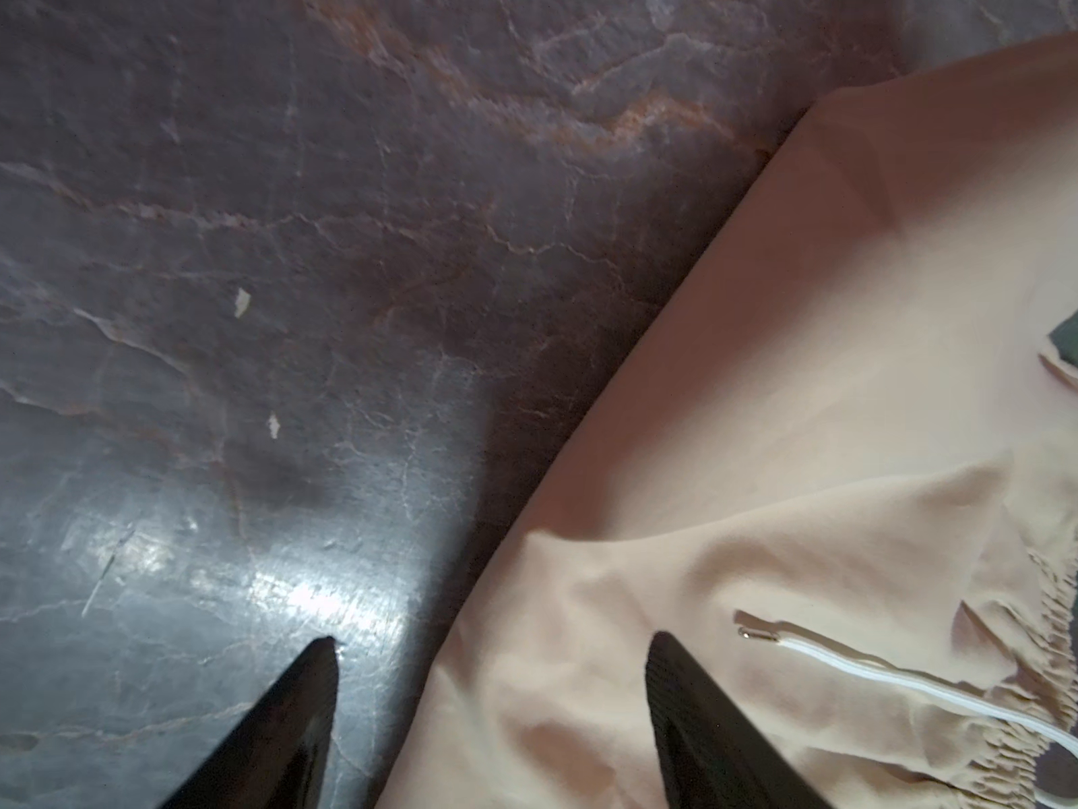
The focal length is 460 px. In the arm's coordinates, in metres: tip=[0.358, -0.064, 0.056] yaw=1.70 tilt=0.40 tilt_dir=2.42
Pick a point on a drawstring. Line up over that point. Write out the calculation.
Drawstring: pixel (876, 672)
Spot straight below the gripper: (440, 550)
Error right in the image ≈ 0.136 m
Error up in the image ≈ -0.043 m
Image right, in the arm's axes = (cos(yaw), sin(yaw)) = (cos(1.70), sin(1.70)) = (-0.129, 0.992)
Image up, in the arm's axes = (-sin(yaw), cos(yaw)) = (-0.992, -0.129)
Move = error right · image right + error up · image up = 0.136 · (-0.129, 0.992) + (-0.043) · (-0.992, -0.129) = (0.025, 0.140) m
New position = tip + move = (0.358, -0.064) + (0.025, 0.140) = (0.383, 0.076) m
Length of the move = √(0.025² + 0.140²) = 0.142 m
Lined up to begin with (within 0.02 m)? 0.142 ≥ 0.02, so no
